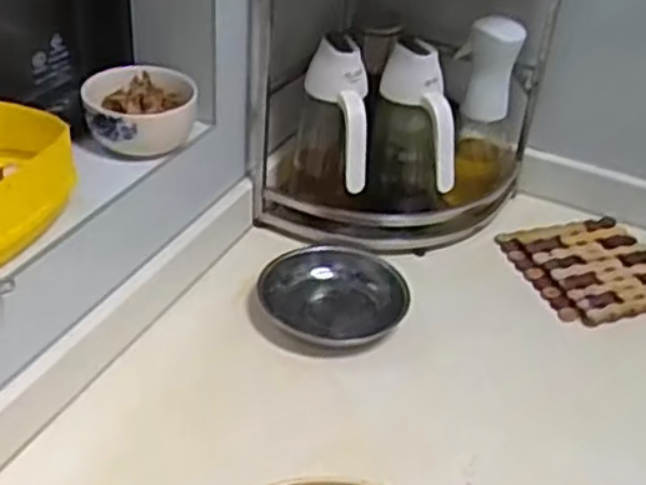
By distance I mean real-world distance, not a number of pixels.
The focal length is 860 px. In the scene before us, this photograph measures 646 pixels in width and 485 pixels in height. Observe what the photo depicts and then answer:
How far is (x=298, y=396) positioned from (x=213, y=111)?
0.959ft

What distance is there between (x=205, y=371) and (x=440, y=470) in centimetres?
22.8

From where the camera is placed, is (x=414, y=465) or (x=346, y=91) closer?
(x=414, y=465)

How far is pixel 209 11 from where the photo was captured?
2.598ft

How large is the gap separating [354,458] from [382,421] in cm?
4.2

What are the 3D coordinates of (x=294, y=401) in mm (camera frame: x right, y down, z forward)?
(-25, 136, 741)

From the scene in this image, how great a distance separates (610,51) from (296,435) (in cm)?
65.4

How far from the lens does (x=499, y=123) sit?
3.131 feet

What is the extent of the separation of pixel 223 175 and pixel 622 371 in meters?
0.436

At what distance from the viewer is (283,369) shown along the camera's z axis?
0.776m

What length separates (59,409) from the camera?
2.378 feet

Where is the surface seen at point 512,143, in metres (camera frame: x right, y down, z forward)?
(0.216, -0.113, 0.977)

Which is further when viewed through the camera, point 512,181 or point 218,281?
point 512,181

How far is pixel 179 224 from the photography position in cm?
85.5

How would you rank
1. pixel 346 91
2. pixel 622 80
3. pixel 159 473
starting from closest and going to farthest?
pixel 159 473 < pixel 346 91 < pixel 622 80

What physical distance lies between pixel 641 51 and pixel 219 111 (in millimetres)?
515

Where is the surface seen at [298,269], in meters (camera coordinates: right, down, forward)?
(-0.025, 0.027, 0.863)

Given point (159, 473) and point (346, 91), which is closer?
point (159, 473)

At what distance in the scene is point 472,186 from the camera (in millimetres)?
965

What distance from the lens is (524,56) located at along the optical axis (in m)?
0.952

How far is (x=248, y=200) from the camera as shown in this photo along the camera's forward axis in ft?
3.088

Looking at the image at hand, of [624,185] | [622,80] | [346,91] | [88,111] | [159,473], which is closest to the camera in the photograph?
[159,473]

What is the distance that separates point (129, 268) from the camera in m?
0.812
